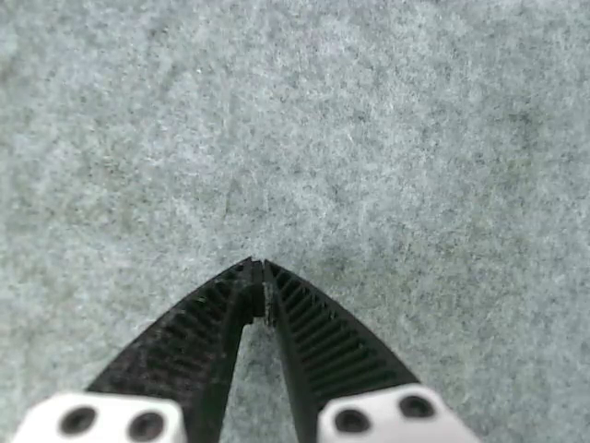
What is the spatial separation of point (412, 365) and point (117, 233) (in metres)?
0.109

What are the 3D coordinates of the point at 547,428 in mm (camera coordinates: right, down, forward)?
(91, 75, 147)

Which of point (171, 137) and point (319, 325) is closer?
point (319, 325)

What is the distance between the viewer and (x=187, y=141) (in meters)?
0.142

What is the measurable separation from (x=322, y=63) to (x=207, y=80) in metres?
0.040

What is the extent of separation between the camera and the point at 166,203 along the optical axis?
5.53 inches

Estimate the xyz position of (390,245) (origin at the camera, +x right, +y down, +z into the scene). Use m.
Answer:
(0.035, 0.011, 0.146)

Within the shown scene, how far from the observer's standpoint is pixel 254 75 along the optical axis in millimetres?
145

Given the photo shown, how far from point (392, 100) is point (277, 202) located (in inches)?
2.16

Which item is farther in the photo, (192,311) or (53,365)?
(53,365)

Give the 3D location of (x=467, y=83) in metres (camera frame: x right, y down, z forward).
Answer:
(0.064, -0.047, 0.151)

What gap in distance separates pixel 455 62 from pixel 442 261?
7.1cm

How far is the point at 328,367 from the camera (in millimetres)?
88

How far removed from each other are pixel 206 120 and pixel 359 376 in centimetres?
9.7

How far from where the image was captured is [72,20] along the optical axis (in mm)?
140

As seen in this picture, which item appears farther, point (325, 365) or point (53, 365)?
point (53, 365)

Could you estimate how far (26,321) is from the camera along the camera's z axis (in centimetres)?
13.4

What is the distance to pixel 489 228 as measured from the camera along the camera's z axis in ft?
0.491

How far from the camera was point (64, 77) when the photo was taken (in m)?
0.140

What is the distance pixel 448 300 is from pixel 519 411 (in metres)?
0.046

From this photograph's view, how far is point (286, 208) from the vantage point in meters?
0.144
